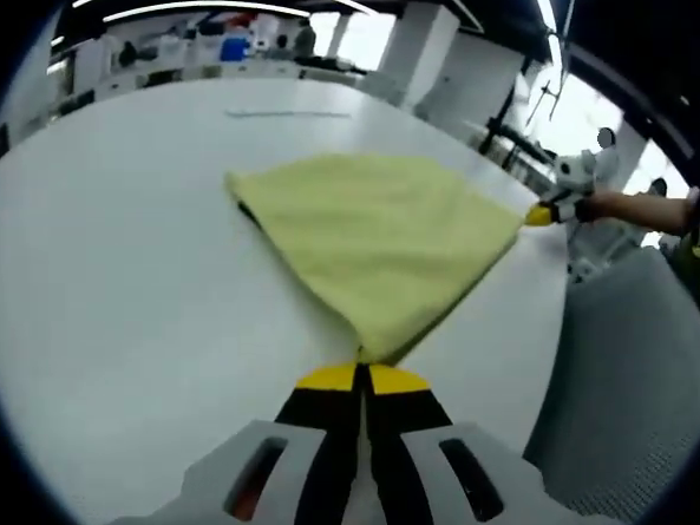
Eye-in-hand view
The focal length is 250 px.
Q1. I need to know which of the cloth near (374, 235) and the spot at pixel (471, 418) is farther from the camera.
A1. the cloth near (374, 235)

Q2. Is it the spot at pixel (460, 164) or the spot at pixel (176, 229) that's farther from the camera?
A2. the spot at pixel (460, 164)

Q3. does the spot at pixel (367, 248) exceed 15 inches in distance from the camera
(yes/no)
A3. no

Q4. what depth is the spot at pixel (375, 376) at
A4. 3.9 inches

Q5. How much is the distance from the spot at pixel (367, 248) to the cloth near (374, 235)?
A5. 0.8 inches

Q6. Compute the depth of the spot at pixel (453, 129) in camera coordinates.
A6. 153.8 inches

